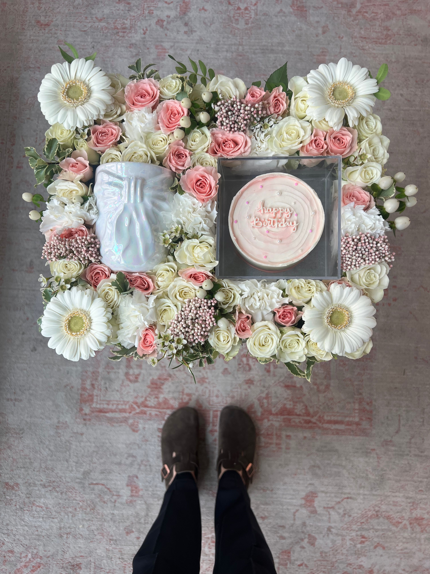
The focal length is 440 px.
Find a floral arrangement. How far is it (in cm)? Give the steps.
Pixel: (189, 239)
Edges: (23, 196), (407, 219)
Size in the image = √((407 - 23)² + (219 - 196)²) = 385 px
Real size ≈ 48.2 cm
Depth = focal length · real size / size in the image = 440 · 48.2 / 385 = 55.1 cm
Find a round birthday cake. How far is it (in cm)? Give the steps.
Pixel: (275, 221)
Edges: (250, 263), (300, 180)
Size in the image = √((300 - 250)² + (263 - 180)²) = 97 px
Real size ≈ 12.3 cm
Depth = focal length · real size / size in the image = 440 · 12.3 / 97 = 55.8 cm
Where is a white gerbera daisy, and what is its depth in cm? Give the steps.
Pixel: (75, 93)
Edges: (40, 106), (110, 80)
Size in the image = √((110 - 40)² + (106 - 80)²) = 75 px
Real size ≈ 9.4 cm
Depth = focal length · real size / size in the image = 440 · 9.4 / 75 = 55.1 cm
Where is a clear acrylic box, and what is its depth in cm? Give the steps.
Pixel: (323, 189)
Edges: (217, 220), (340, 213)
Size in the image = √((340 - 217)² + (220 - 213)²) = 123 px
Real size ≈ 15.7 cm
Depth = focal length · real size / size in the image = 440 · 15.7 / 123 = 56.2 cm
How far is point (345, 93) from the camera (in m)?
0.544
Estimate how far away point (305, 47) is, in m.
0.833
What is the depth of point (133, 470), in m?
0.791
